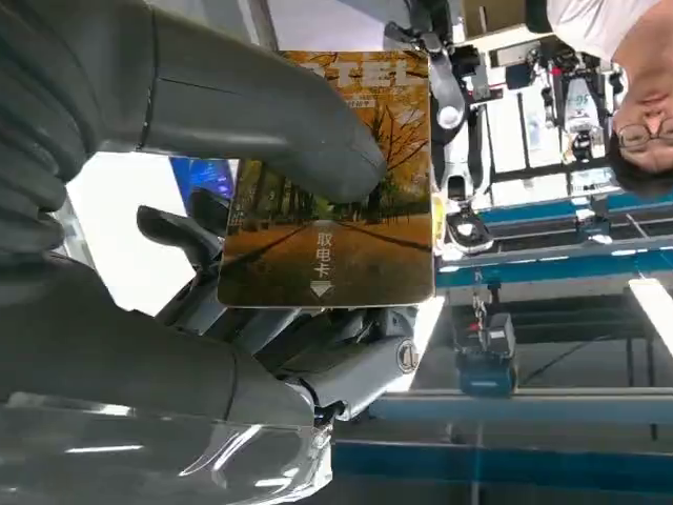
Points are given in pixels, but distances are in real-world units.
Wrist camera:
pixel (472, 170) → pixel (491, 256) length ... 267 centimetres
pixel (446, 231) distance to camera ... 218 centimetres
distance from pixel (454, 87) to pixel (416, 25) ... 29 centimetres
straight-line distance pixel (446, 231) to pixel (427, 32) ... 90 centimetres
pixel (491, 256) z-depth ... 436 centimetres
